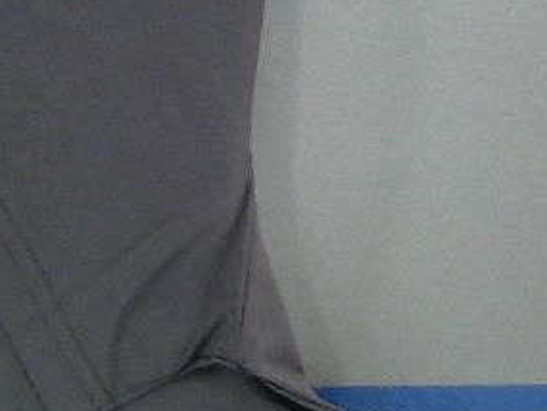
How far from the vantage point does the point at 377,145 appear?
12.29 inches

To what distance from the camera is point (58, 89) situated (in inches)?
12.14

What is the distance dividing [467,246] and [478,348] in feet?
0.12

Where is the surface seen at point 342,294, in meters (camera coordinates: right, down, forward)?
(0.024, 0.031, 0.316)

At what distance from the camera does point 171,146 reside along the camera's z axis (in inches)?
12.19

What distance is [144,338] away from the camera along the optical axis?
31.0 centimetres

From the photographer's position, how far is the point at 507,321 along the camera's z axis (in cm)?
31.6

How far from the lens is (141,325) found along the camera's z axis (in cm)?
31.0

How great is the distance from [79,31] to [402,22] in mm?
113

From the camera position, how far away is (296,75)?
1.020ft

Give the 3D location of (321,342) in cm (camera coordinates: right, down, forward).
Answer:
(1.6, 4.8, 31.7)

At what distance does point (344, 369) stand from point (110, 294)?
86 millimetres

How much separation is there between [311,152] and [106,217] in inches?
2.98

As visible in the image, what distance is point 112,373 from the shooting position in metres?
0.31

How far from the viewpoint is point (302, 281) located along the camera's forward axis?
31.5 cm

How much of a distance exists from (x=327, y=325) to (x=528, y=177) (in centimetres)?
8.6

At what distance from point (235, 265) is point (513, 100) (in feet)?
0.37

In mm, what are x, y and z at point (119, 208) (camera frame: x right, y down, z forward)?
(-54, 1, 309)
